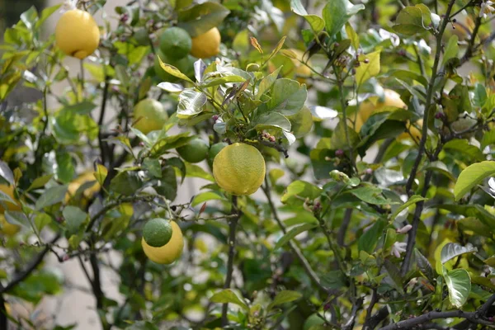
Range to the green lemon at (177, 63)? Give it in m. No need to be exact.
1.46 m or so.
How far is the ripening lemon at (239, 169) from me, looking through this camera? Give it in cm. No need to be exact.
Estimated at 115 cm.
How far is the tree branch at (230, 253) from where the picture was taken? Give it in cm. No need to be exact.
Close to 144 cm.
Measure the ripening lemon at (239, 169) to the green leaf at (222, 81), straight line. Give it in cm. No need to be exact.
Close to 11 cm.
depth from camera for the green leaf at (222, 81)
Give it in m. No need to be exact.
1.12 m.
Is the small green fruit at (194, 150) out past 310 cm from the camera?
No.
